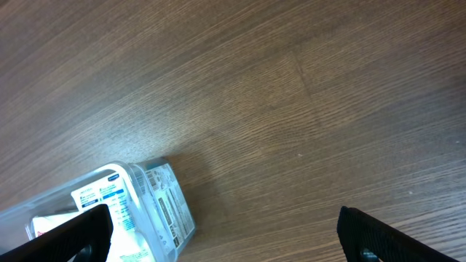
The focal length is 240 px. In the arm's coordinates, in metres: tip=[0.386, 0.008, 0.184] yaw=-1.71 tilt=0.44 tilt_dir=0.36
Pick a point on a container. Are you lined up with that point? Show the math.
Container: pixel (136, 188)
Spot straight below the gripper: (267, 153)
Error right in the picture ≈ -0.123 m
Error up in the picture ≈ -0.029 m
Picture right, in the arm's axes = (cos(yaw), sin(yaw)) = (cos(-1.71), sin(-1.71)) = (-0.139, -0.990)
Picture up, in the arm's axes = (-sin(yaw), cos(yaw)) = (0.990, -0.139)
Move = error right × picture right + error up × picture up = -0.123 × (-0.139, -0.990) + (-0.029) × (0.990, -0.139) = (-0.012, 0.126) m
Goal = tip + move = (0.386, 0.008) + (-0.012, 0.126) = (0.374, 0.134) m
Distance to move = √((-0.012)² + 0.126²) = 0.127 m
Lined up (within 0.02 m)? 0.127 ≥ 0.02, so no
